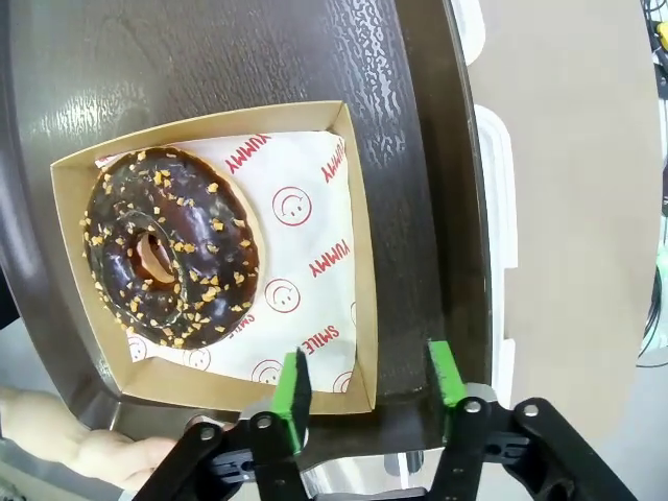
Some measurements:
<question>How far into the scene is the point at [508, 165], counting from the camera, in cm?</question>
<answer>~34.9 centimeters</answer>
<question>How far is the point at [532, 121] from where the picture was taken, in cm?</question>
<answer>~35.5 centimeters</answer>
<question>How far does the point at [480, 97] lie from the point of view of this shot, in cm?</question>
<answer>~35.3 centimeters</answer>
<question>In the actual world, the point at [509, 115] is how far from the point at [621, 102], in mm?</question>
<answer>~159 millimeters</answer>
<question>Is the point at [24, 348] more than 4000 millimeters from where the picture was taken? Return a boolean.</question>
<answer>false</answer>
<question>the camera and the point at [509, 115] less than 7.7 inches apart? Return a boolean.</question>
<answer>false</answer>
